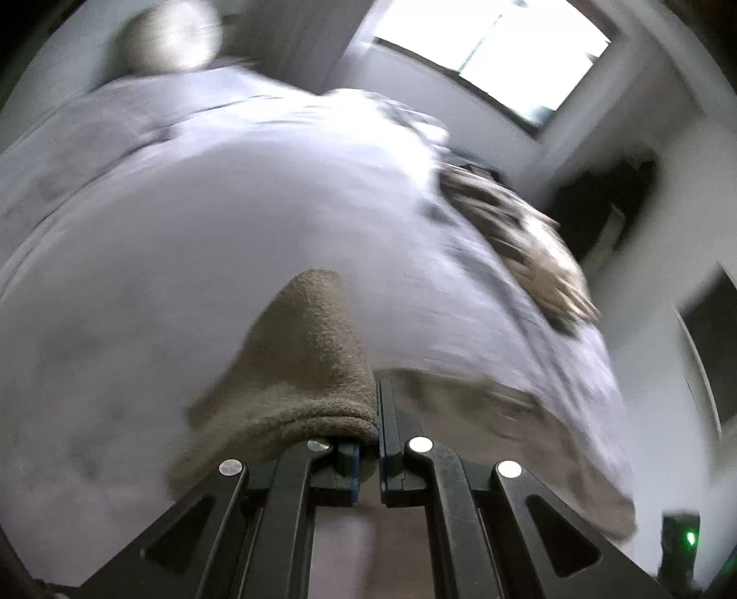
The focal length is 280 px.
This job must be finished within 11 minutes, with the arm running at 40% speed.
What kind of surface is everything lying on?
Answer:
A pale, bed-like surface
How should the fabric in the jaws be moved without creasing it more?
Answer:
Lift slowly, keeping it loose
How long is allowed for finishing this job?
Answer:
The job must be finished within 11 minutes.
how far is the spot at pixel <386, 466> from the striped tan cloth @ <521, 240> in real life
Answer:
68.1 centimetres
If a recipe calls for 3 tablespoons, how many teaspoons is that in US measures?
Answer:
Three US tablespoons equal 9 teaspoons.
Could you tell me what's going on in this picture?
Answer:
A black two-fingered gripper is pinching a piece of soft brown fabric, with a blurry room and window behind it.
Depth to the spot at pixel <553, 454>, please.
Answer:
36.3 centimetres
